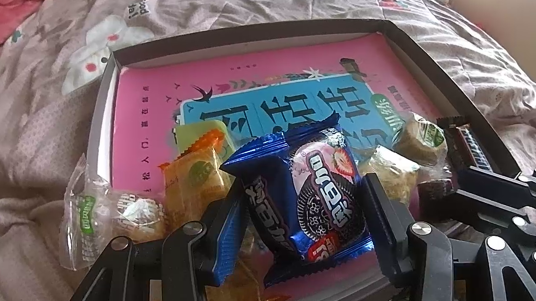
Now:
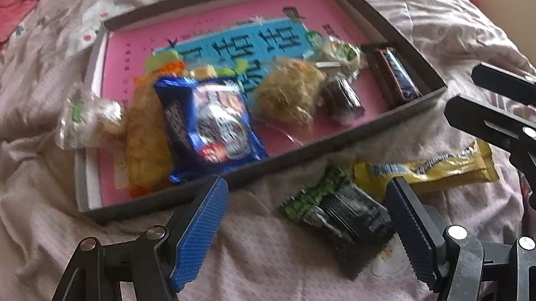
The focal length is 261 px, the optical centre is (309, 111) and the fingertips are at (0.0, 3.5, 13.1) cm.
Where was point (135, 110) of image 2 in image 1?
[174, 213]
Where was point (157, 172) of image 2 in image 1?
[236, 294]
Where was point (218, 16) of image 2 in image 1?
[261, 62]
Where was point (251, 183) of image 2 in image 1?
out of view
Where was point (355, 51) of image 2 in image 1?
[441, 134]
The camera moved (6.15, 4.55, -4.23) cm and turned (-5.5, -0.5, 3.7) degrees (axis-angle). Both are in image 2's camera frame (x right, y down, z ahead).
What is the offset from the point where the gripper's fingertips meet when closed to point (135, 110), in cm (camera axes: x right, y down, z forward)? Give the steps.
Match in image 1: (174, 213)
Lens distortion: too large to triangulate
Estimated depth ≈ 15.5 cm
Right of the camera ≈ -12.3 cm
Down from the camera ≈ -0.1 cm
Offset = (right, down, depth) - fingertips = (-12.3, -0.1, 15.5) - (0.0, 3.5, 13.1) = (-12.3, -3.6, 2.4) cm
Between the fingers? no
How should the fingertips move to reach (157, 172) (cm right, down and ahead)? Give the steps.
Match in image 1: (236, 294)
Lens distortion: too large to triangulate
Estimated depth ≈ 13.6 cm
Right of the camera ≈ -9.2 cm
Down from the camera ≈ 3.7 cm
Offset = (right, down, depth) - fingertips = (-9.2, 3.7, 13.6) - (0.0, 3.5, 13.1) = (-9.2, 0.2, 0.5) cm
Between the fingers? no
